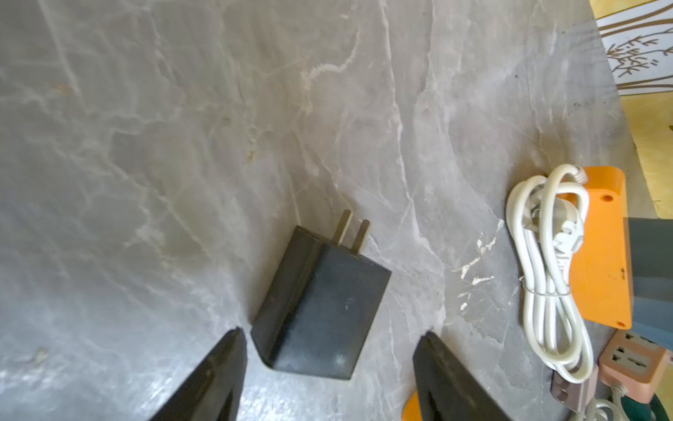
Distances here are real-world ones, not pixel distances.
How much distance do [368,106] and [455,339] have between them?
7.06 inches

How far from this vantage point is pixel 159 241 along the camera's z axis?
104 millimetres

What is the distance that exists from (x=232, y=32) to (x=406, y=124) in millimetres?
101

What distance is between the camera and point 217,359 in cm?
8.0

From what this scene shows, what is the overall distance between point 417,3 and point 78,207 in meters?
0.18

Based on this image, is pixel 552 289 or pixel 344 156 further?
pixel 552 289

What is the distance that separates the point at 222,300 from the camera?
0.397ft

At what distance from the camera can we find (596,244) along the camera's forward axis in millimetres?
241

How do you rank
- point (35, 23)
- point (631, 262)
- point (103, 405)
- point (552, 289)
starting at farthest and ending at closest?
point (631, 262), point (552, 289), point (103, 405), point (35, 23)

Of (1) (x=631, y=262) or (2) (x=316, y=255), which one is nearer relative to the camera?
(2) (x=316, y=255)

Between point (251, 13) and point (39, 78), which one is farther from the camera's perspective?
point (251, 13)

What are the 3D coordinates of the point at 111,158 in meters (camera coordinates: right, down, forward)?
(-0.078, -0.017, 0.091)

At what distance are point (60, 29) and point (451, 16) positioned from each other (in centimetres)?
18.8

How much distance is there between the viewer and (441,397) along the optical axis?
81 mm

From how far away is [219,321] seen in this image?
122 millimetres

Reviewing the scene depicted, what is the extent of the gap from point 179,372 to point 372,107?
0.478 feet

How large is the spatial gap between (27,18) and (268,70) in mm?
74

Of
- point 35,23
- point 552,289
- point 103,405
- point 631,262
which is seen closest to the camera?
point 35,23

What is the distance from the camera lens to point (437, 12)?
157 millimetres

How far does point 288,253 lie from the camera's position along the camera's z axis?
12.7 cm

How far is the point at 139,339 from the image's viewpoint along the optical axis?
0.350 ft

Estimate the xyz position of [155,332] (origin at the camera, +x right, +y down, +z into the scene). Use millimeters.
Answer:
(-72, 45, 109)

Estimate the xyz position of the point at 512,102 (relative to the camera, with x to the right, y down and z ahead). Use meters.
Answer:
(0.136, -0.078, 0.212)
